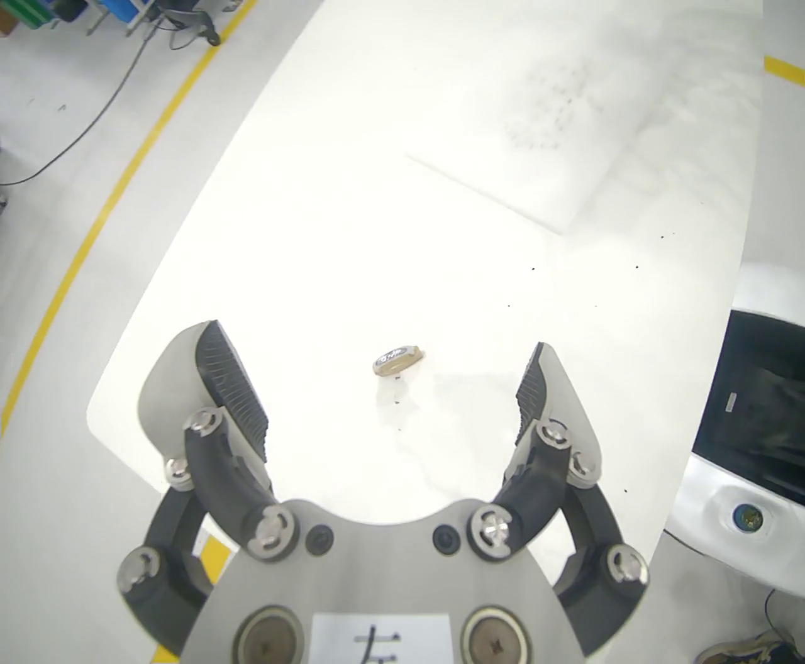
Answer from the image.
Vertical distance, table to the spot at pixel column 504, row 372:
0.0 cm
